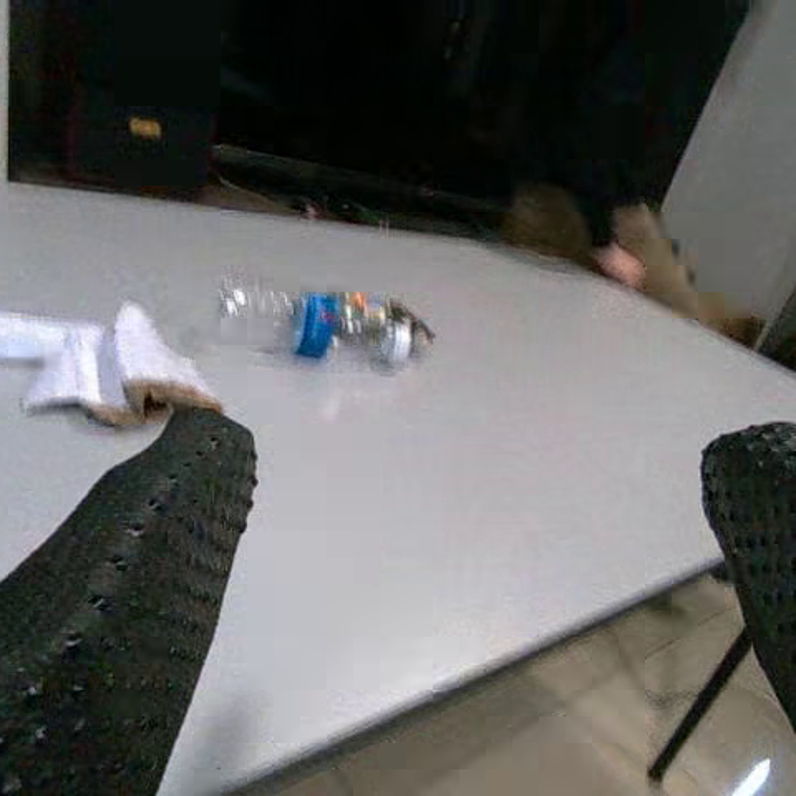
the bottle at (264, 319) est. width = 50 millimetres
